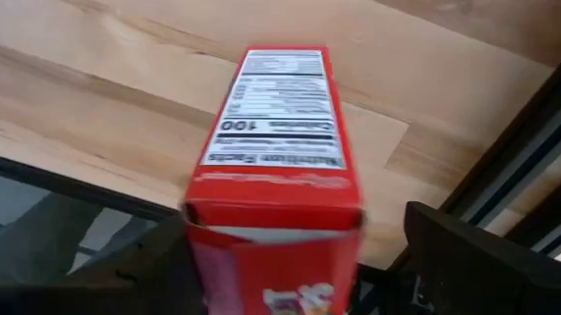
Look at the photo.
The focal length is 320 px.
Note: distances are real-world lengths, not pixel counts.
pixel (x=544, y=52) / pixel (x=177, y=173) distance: 231 millimeters
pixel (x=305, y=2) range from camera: 158 millimeters
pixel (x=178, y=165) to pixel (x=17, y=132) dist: 120 millimeters
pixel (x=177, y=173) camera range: 234 millimeters
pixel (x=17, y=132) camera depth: 231 millimeters
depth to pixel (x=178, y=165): 230 millimeters
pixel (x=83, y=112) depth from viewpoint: 213 millimeters
